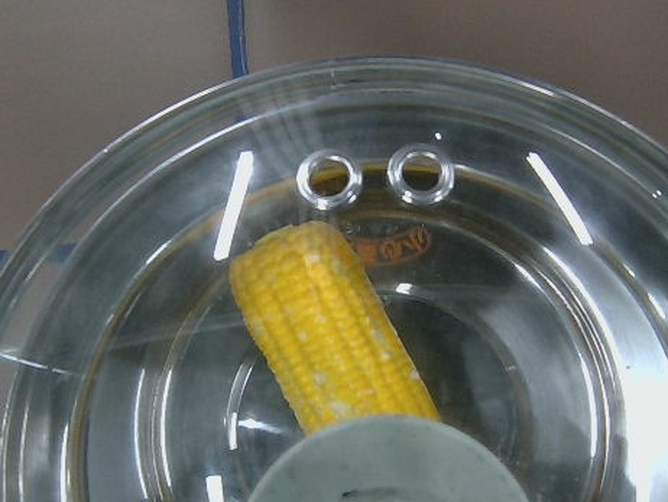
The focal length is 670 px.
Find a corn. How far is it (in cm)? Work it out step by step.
Location: (321, 327)
Edge pixels: (270, 368), (383, 310)
Size in the image = √((383 - 270)² + (368 - 310)²) = 127 px
Actual size ≈ 4.7 cm
Depth = focal length × actual size / size in the image = 670 × 4.7 / 127 = 24.8 cm
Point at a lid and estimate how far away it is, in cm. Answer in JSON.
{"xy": [584, 310], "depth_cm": 26.3}
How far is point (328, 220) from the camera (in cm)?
24.3
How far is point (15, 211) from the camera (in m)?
0.34
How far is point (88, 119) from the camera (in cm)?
33.6
